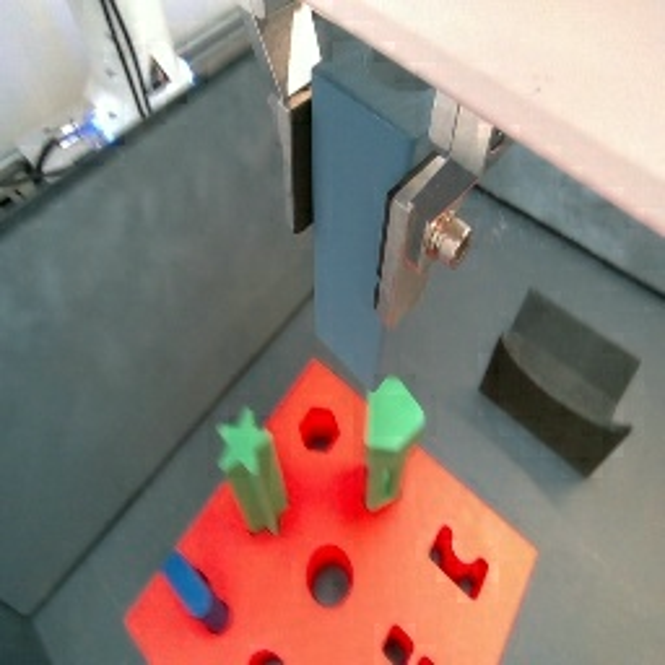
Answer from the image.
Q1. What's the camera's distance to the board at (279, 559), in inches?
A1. In camera coordinates, the board at (279, 559) has a depth of 12.8 in.

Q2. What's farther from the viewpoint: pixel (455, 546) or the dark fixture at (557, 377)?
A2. Looking at pixel (455, 546) and the dark fixture at (557, 377), the one further back is the dark fixture at (557, 377).

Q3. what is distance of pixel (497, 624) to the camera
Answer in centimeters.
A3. Measured from the camera, pixel (497, 624) is 29.7 cm away.

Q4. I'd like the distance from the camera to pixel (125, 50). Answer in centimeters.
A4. The z-distance from the camera to pixel (125, 50) is 51.9 cm.

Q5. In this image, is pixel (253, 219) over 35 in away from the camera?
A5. no

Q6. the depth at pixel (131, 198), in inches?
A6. From the lens, pixel (131, 198) is about 15.6 in away.

